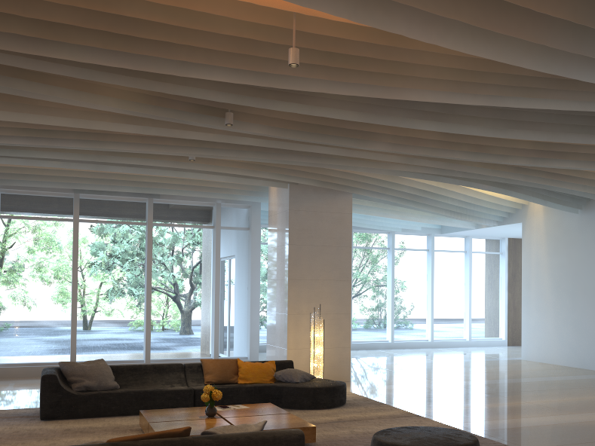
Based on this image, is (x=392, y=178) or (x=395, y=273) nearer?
(x=392, y=178)

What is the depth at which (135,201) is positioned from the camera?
45.5 feet

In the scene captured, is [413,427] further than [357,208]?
No

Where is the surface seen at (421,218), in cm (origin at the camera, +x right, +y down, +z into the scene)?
(318, -13, 1707)

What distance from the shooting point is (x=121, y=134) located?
29.7ft

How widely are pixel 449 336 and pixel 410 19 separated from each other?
16726 millimetres

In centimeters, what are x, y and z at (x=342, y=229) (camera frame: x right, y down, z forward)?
(84, 12, 1243)

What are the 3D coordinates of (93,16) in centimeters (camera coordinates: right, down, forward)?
(-157, -160, 548)

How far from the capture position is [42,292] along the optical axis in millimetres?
13108

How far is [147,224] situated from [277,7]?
881cm

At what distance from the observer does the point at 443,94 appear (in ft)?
21.5

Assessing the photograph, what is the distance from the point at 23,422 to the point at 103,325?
205 inches

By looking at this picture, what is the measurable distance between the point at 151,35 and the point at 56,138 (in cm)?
392

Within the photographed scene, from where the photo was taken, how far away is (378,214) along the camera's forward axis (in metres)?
16.1

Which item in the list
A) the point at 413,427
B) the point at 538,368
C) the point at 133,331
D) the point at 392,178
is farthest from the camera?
the point at 538,368

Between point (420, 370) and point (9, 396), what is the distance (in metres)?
7.93

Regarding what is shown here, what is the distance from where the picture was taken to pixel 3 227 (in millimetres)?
13008

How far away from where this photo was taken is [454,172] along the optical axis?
34.4 ft

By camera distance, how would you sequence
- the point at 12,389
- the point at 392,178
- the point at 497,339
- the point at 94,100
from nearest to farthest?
the point at 94,100 < the point at 12,389 < the point at 392,178 < the point at 497,339

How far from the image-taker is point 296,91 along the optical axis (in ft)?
22.9

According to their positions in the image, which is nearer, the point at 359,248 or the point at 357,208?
the point at 357,208

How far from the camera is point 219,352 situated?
46.3 feet

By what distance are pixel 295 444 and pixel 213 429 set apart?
63cm
